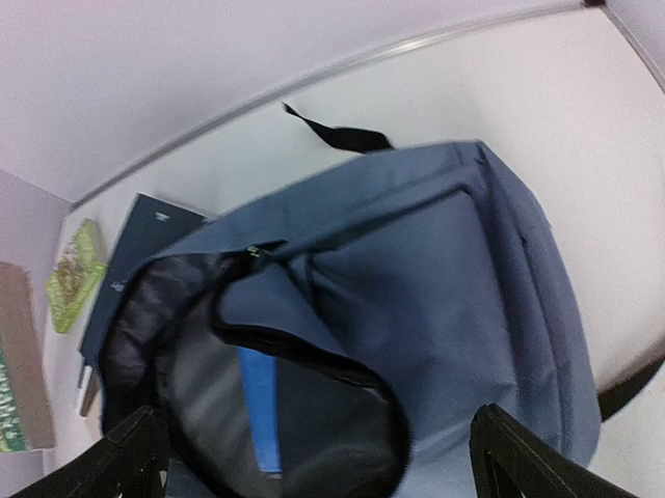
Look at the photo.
What's the straight distance from the point at <37, 114> over to the point at <296, 74>, in centimeters? No need to be exact.
Straight line: 48 centimetres.
I'd like the distance from the camera to the point at <296, 74>. [centimeters] No need to be exact.
That's 48 centimetres.
Which is closest to the camera between the point at <88, 311> and the point at <188, 285>?
The point at <188, 285> is in front.
Measure how far the point at <357, 208> and the point at <561, 230> are from each other. [centimeters] No need to be exact.
I'd say 18 centimetres.
I want to know how far the point at <357, 208> is from the camera. [centimeters] No need to be exact.
Around 28 centimetres.
How far into the scene is the point at <37, 114>, counting from the camera, in centimeters? No need to be exact.
Maybe 47 centimetres.
how far away is the point at <561, 230> from the camera in this shot
[centimeters] No need to be exact.
It's about 26 centimetres away.
How far is the point at <322, 109> from where the picture was taken, in centimeters? No need to be exact.
Depth: 42 centimetres.
